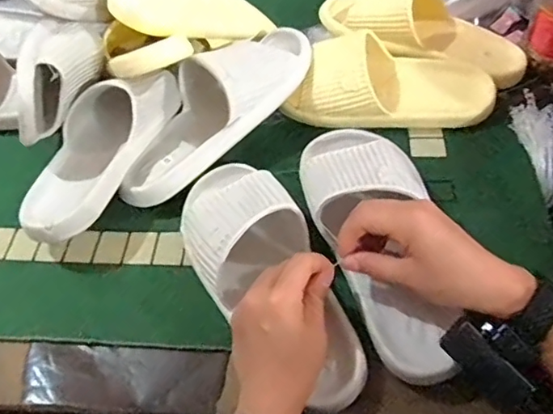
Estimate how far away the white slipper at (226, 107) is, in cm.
60.8
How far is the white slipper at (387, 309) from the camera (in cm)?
49.2
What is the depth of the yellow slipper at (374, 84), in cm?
63.5
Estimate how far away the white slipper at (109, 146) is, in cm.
58.7
